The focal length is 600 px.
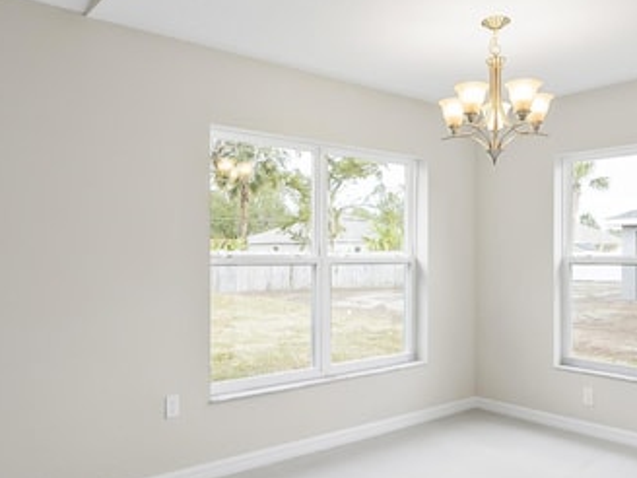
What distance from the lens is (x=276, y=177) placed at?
12.8ft

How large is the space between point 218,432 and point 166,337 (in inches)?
26.2

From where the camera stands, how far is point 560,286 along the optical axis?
4519 millimetres

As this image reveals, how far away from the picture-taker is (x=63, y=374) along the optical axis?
297cm

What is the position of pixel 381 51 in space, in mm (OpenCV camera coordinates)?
(371, -1088, 3552)

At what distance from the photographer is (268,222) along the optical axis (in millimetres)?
3878

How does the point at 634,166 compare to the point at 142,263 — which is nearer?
the point at 142,263

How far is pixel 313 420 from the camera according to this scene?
3.91 meters

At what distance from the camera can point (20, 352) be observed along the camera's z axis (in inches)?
112

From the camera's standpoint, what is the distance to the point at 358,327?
14.2ft

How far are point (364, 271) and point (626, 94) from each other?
7.10ft

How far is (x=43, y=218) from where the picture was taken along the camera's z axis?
9.67 feet

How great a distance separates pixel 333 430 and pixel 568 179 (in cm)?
256

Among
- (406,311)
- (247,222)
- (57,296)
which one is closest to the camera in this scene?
(57,296)

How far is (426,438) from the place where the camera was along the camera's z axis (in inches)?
163

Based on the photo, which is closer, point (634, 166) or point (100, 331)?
point (100, 331)

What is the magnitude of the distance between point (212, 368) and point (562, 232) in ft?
9.14

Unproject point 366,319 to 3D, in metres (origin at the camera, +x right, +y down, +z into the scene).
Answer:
(0.35, 0.60, 4.39)

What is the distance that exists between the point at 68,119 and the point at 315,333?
6.65 ft

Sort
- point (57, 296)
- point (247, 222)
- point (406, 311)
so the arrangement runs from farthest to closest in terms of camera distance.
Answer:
point (406, 311), point (247, 222), point (57, 296)

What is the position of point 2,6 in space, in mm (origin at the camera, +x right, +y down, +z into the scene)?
(-1456, -1067, 2858)

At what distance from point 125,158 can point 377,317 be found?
2.19m

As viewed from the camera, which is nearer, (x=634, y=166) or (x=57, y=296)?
(x=57, y=296)
